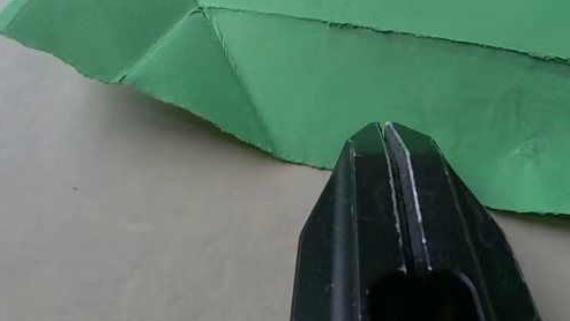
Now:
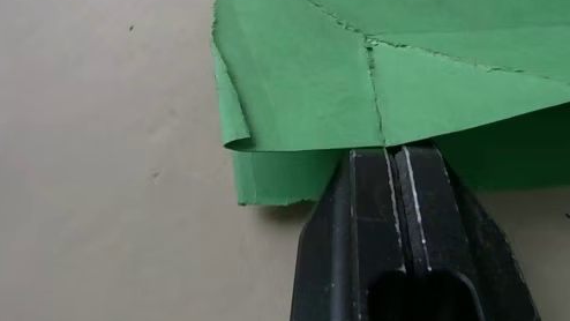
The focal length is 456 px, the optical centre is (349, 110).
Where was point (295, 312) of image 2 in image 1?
on the gripper
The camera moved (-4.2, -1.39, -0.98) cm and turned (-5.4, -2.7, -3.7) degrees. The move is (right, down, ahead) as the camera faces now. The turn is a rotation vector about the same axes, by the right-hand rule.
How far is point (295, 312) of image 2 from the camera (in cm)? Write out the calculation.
In image 1: it moves with the camera, so can't triangulate
Depth ~ 5.7 cm
